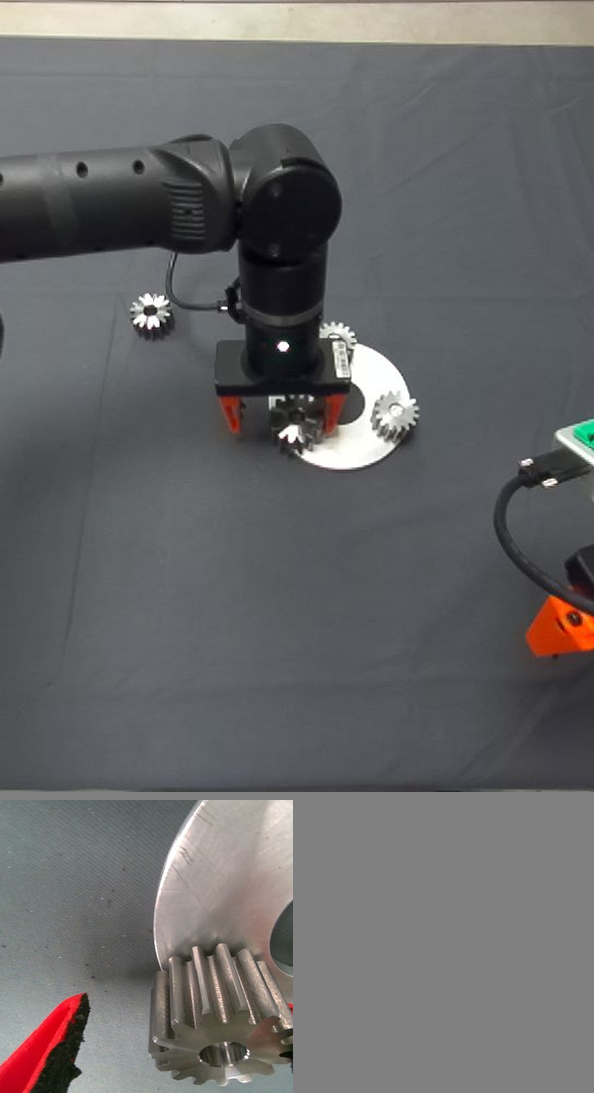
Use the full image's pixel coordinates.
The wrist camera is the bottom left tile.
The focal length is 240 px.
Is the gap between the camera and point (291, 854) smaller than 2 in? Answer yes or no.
no
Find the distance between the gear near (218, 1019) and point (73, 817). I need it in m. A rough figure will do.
0.07 m
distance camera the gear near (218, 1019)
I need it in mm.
66 mm
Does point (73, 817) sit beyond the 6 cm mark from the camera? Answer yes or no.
yes
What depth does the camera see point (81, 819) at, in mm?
73 mm
